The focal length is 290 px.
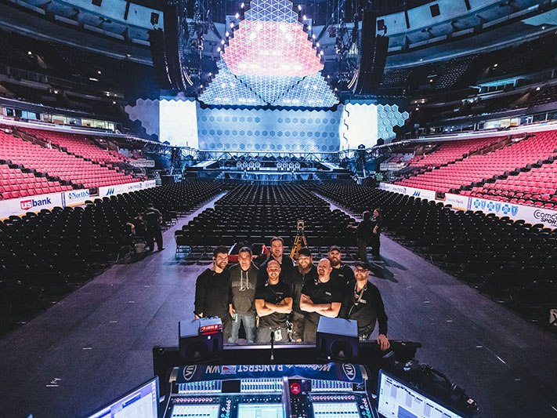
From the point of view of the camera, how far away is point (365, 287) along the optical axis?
11.8 feet

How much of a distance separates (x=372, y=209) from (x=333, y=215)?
4.07 metres

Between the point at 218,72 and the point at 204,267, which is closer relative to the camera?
the point at 204,267

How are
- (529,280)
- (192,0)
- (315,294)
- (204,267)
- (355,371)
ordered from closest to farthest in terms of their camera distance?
(355,371)
(315,294)
(529,280)
(204,267)
(192,0)

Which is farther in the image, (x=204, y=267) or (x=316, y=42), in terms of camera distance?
(x=316, y=42)

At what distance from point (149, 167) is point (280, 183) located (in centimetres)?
1503

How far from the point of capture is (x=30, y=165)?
17.8m

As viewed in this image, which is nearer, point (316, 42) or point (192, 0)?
point (192, 0)

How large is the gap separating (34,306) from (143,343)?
9.48ft

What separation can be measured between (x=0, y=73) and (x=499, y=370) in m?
35.7

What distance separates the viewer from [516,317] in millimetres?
5470

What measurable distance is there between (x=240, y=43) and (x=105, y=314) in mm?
31128

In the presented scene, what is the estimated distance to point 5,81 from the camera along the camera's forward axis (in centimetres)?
2399

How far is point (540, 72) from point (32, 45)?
4775 cm

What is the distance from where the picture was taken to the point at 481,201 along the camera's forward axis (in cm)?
1491

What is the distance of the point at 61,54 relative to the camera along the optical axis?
28938mm

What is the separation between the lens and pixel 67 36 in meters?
27.1

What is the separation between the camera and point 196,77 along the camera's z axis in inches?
1116

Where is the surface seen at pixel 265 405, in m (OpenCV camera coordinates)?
(-0.08, 1.32, 1.94)

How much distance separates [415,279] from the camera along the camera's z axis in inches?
288

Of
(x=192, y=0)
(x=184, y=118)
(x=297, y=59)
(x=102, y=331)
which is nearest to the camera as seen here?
(x=102, y=331)

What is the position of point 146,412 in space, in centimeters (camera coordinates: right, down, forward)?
(-83, 129, 181)

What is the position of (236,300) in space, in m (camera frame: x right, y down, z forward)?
(-0.56, 1.21, 3.82)
